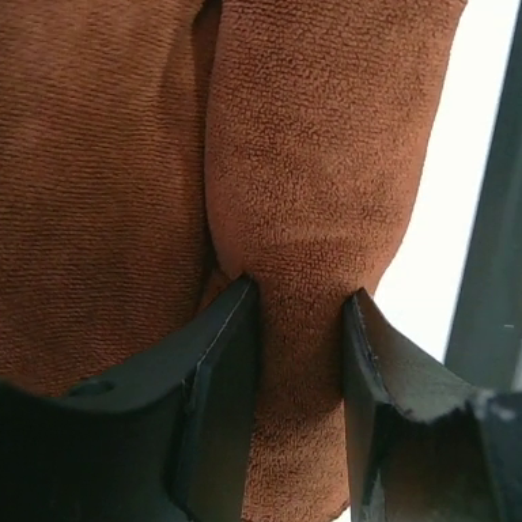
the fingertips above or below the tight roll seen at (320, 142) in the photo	Below.
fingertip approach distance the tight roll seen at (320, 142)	1 centimeter.
